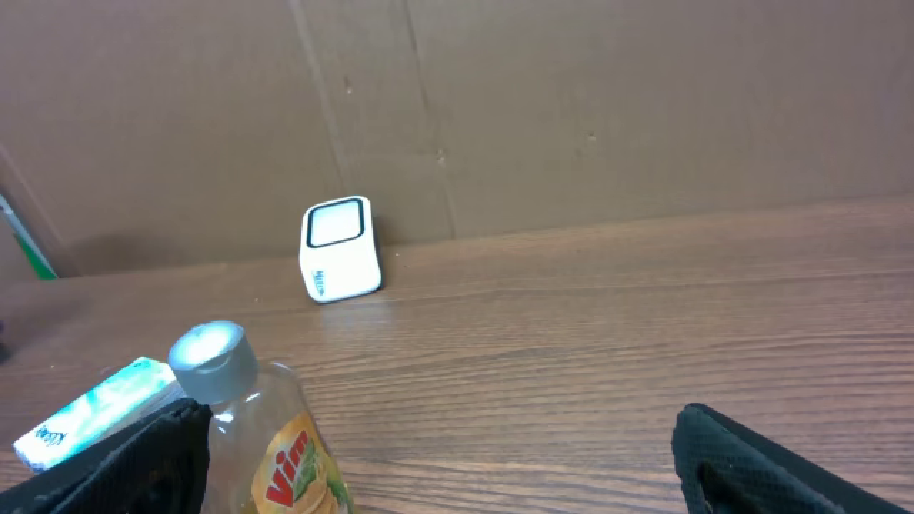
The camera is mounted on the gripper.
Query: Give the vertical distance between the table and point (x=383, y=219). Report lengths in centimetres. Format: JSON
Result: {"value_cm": 3.7}
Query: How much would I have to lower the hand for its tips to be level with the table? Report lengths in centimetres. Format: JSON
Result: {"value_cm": 18.4}
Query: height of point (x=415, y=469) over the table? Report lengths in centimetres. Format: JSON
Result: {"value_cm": 0.0}
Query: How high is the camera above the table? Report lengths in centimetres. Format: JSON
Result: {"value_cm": 25.5}
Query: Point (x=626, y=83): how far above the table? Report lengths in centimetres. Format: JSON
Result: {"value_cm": 17.0}
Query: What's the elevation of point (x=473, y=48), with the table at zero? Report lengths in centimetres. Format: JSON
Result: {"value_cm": 23.9}
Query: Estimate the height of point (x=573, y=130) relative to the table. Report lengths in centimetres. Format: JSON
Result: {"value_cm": 12.6}
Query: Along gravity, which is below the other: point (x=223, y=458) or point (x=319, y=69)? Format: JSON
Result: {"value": "point (x=223, y=458)"}
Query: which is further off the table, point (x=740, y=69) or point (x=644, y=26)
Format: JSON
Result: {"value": "point (x=644, y=26)"}
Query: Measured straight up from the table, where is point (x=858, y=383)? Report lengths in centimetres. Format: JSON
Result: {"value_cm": 0.0}
